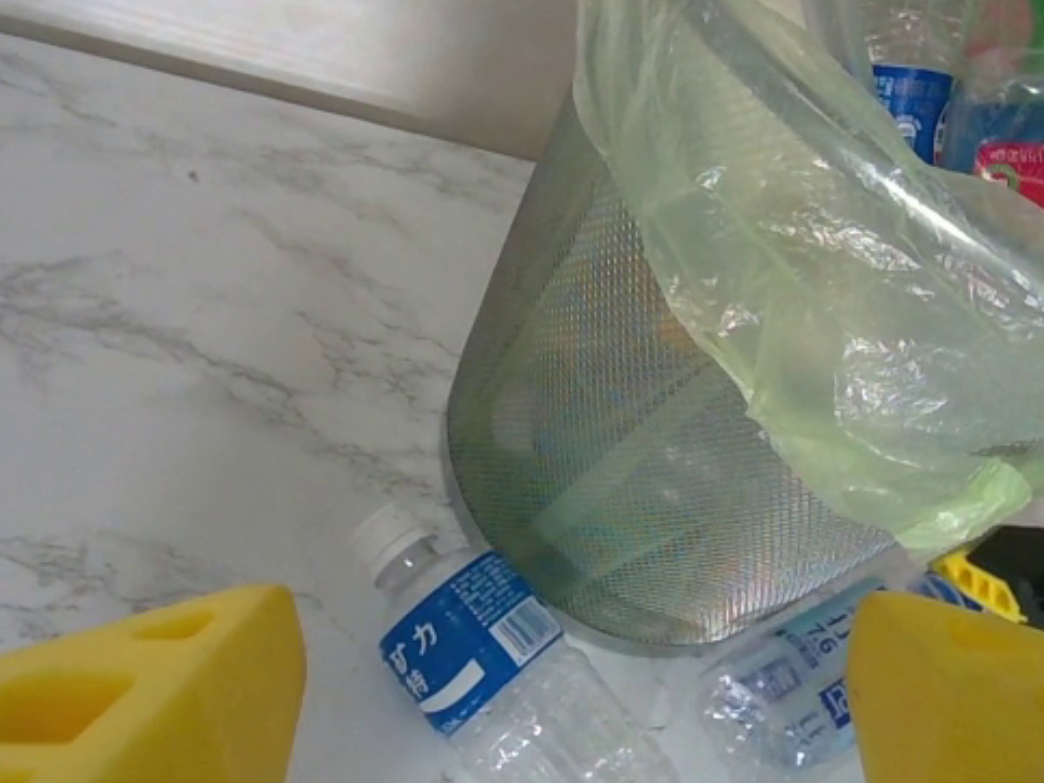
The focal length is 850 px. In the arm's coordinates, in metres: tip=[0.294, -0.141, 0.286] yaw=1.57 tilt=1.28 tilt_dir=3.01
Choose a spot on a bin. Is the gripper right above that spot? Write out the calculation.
Bin: pixel (614, 416)
Spot straight below the gripper: below the picture
Gap right in the picture ≈ 0.075 m
Gap up in the picture ≈ 0.159 m
Picture right, in the arm's axes = (cos(yaw), sin(yaw)) = (cos(1.57), sin(1.57)) = (0.001, 1.000)
Picture up, in the arm's axes = (-sin(yaw), cos(yaw)) = (-1.000, 0.001)
Move = gap right * picture right + gap up * picture up = 0.075 * (0.001, 1.000) + 0.159 * (-1.000, 0.001) = (-0.159, 0.075) m
Target = tip + move = (0.294, -0.141) + (-0.159, 0.075) = (0.135, -0.066) m
Distance to move = sqrt((-0.159)^2 + 0.075^2) = 0.176 m
Lined up (within 0.02 m)? 0.176 >= 0.02, so no
